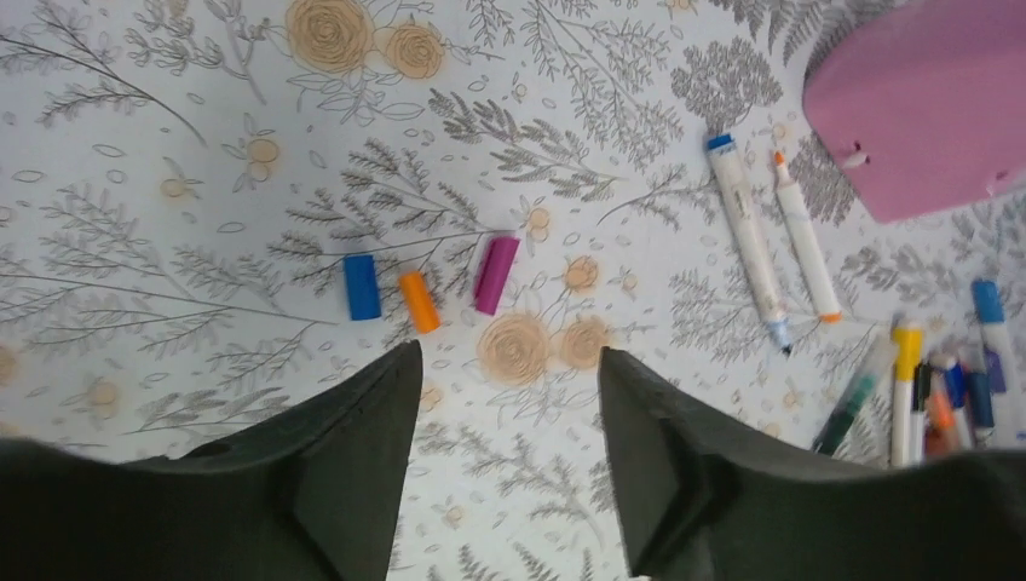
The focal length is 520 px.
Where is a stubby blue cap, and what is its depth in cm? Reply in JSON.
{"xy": [985, 289], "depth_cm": 36.0}
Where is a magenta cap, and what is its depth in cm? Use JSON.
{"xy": [500, 254], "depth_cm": 26.5}
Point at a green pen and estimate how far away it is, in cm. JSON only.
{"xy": [877, 363], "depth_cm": 34.7}
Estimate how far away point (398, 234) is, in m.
0.262
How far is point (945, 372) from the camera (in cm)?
35.1
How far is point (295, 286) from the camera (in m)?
0.251
